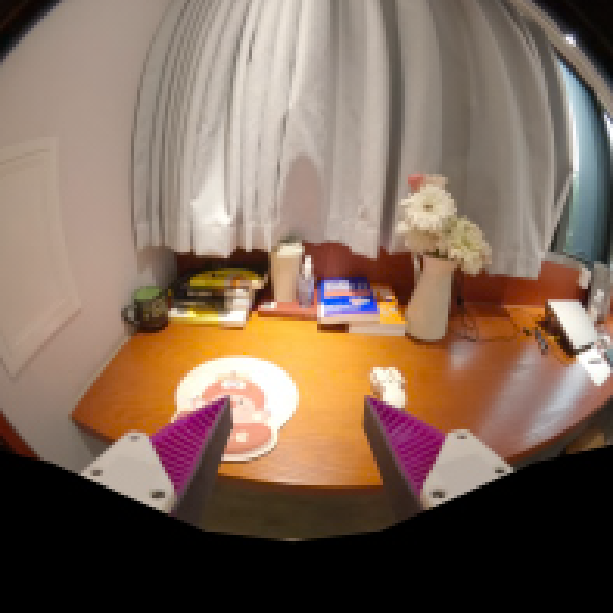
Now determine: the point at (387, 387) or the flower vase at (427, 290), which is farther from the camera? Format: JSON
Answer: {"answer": "flower vase"}
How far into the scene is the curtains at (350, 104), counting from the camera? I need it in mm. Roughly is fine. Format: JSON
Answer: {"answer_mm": 552}
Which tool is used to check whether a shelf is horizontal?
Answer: A spirit level.
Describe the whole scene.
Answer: A wooden desk stands in front of a pale grey curtain, with a mug, books, bottles and a vase of flowers along its back. A flat mat with a pink cartoon character and a small white object lie nearer the front. Two gripper fingers with purple ridged pads reach in from the bottom.
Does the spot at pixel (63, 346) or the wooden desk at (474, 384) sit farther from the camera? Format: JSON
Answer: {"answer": "wooden desk at (474, 384)"}
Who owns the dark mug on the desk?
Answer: The photo can't tell.
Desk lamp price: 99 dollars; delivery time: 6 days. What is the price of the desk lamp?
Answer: The desk lamp costs 99 dollars.
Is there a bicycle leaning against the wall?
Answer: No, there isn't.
